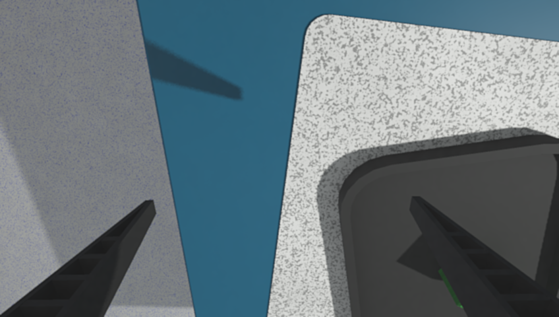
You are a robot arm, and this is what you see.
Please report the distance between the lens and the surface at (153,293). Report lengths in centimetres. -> 114.0
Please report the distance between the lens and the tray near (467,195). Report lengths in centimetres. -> 19.4
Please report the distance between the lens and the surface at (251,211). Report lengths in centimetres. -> 21.1
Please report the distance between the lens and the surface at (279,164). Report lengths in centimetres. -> 19.5
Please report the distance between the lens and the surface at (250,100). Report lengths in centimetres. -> 17.9
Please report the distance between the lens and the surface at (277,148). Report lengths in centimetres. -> 19.0
